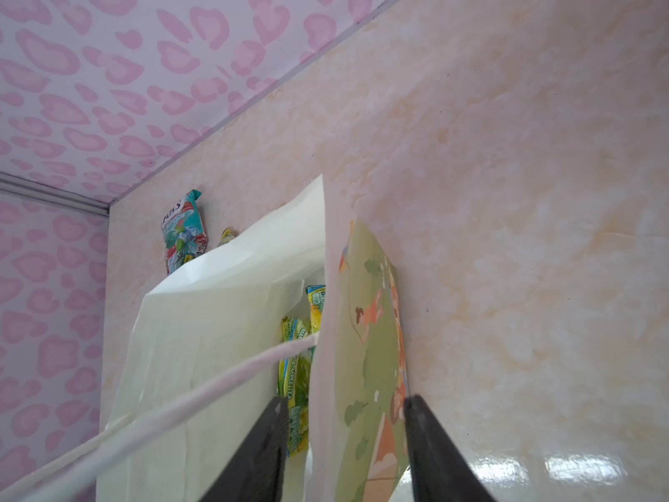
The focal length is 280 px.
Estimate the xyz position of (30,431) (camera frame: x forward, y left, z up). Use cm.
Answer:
(63.1, 66.3, -36.9)

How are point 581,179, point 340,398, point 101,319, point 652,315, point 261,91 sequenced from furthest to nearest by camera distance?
point 101,319 → point 261,91 → point 581,179 → point 652,315 → point 340,398

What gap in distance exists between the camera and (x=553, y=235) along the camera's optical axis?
29.4 centimetres

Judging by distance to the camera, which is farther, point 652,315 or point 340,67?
point 340,67

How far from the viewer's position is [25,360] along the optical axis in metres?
0.66

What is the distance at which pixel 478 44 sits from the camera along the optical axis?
1.206 feet

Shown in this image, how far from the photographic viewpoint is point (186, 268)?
205 millimetres

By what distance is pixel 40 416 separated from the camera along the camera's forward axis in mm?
649

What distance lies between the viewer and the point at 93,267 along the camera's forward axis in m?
0.81

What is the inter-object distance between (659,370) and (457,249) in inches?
7.84

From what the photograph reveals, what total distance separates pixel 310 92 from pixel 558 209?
16.53 inches

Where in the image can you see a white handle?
[227,382]

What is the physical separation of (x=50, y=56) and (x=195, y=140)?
0.797 ft

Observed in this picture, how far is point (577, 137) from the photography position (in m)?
0.30

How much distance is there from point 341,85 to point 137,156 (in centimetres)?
55.0

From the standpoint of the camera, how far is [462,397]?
12.28 inches

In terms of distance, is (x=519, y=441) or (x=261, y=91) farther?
(x=261, y=91)

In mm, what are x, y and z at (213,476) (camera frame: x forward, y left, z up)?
(210, 90, -156)
